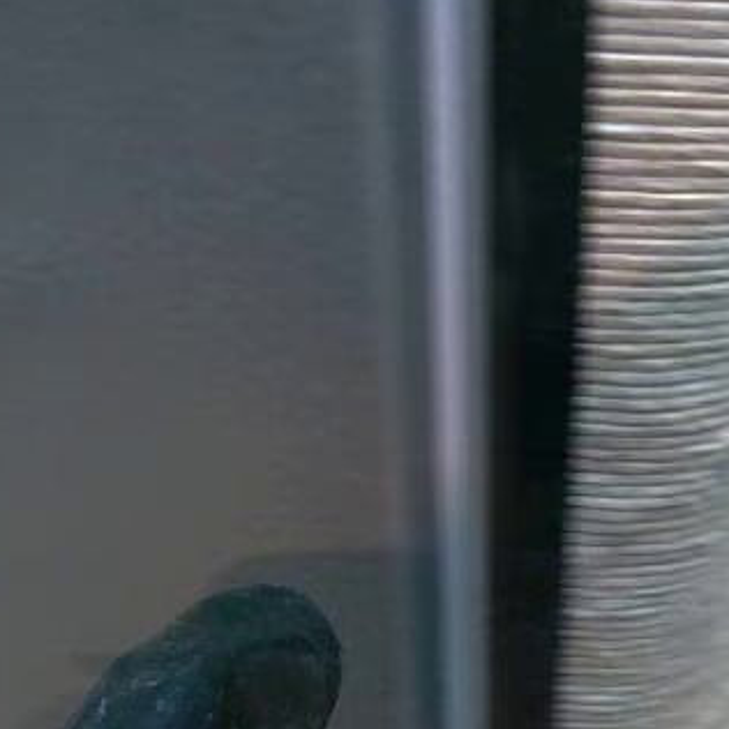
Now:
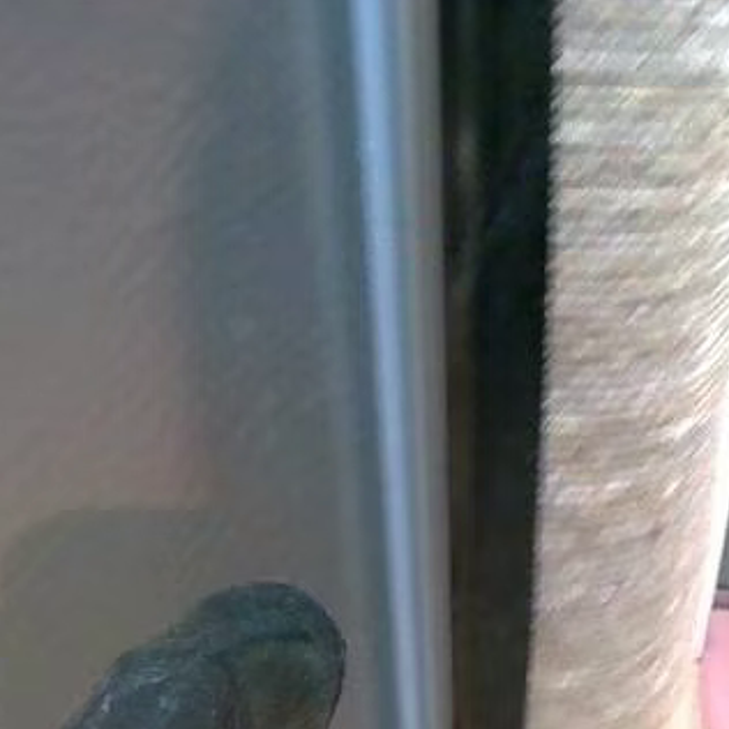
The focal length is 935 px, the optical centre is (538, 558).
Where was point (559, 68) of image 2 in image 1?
[594, 55]
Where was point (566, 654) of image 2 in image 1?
[597, 669]
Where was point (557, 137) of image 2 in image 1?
[592, 126]
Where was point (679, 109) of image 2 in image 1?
out of view
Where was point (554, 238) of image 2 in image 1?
[588, 228]
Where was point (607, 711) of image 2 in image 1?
out of view
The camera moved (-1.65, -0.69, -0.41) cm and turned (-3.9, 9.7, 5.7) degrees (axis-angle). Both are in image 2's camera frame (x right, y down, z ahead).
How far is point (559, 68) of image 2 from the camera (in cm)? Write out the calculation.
Match in image 1: (594, 55)
Lens distortion: too large to triangulate
Depth ≈ 9.1 cm
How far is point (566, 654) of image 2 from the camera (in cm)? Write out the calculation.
Match in image 1: (597, 669)
Lens distortion: small
Corrected for the turn = (597, 669) rotated by (3.9, -9.7, -5.7) degrees = (446, 607)
Disparity in x = 446 − 566 = -120 px
Pixels from centre = 446 − 538 = -92 px
Depth = (focal length × move right − pixels from centre × move ahead) / disparity = (935 × (-1.65) − (-92) × (-0.41)) / (-120) = (-1542.75 − 37.72) / (-120) = -1580.47 / (-120) = 13.2 cm
